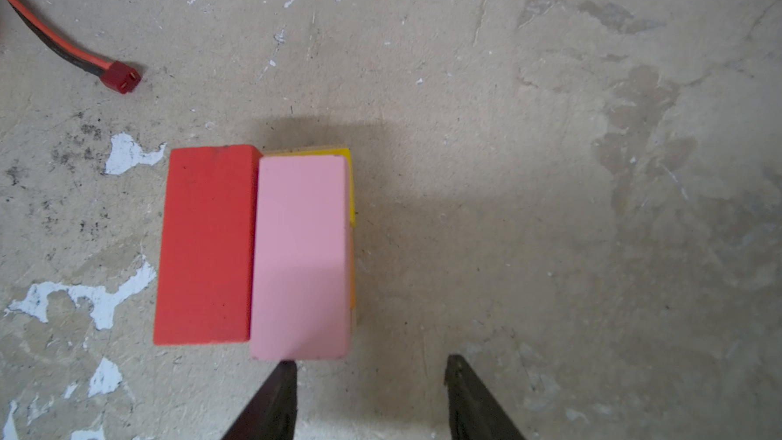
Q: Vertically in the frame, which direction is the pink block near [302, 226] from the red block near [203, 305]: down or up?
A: up
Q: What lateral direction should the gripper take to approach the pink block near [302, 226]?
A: left
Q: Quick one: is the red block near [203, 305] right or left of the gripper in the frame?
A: left
